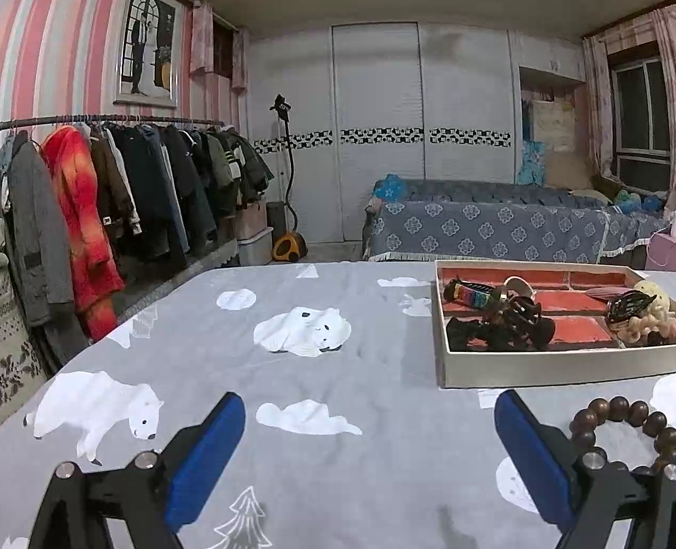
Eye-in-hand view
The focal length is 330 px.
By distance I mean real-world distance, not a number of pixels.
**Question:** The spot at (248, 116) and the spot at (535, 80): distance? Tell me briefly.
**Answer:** ~3.34m

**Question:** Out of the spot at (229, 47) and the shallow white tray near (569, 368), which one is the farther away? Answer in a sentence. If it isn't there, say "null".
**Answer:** The spot at (229, 47) sits farther back.

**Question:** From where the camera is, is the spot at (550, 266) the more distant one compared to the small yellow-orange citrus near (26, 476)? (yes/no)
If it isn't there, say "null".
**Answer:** null

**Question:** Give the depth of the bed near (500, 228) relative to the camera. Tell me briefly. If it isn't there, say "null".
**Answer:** 1.43m or so.

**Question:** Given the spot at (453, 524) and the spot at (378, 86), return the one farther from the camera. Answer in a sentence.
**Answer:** The spot at (378, 86), it's more distant.

